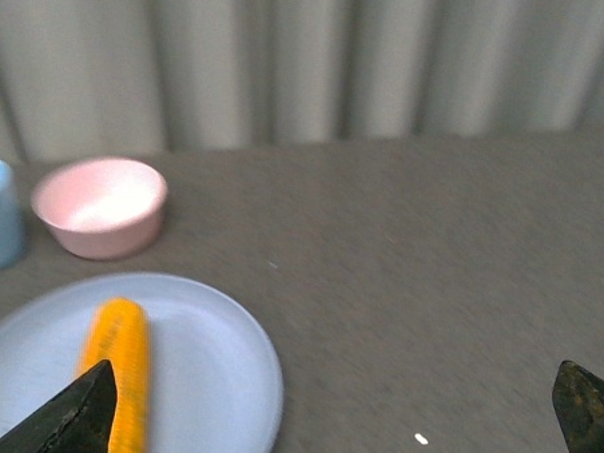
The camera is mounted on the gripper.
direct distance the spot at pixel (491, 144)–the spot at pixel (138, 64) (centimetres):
45.0
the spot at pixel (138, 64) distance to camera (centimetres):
59.6
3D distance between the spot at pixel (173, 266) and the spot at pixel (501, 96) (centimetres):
48.1
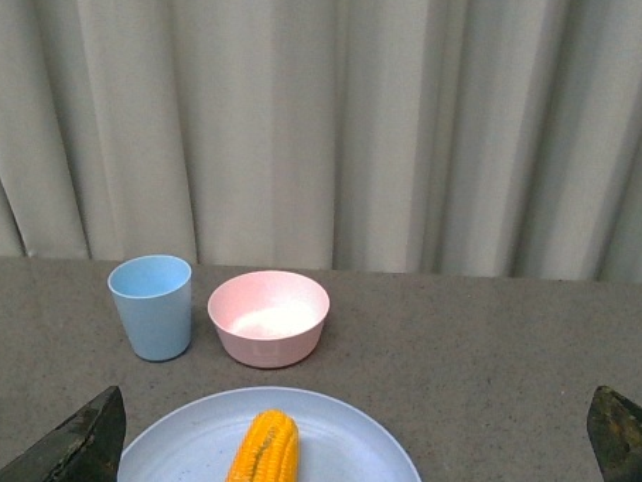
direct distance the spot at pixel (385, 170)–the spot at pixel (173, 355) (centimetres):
31.5
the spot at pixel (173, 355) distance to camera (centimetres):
55.0
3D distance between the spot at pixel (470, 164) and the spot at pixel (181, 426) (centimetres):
44.1
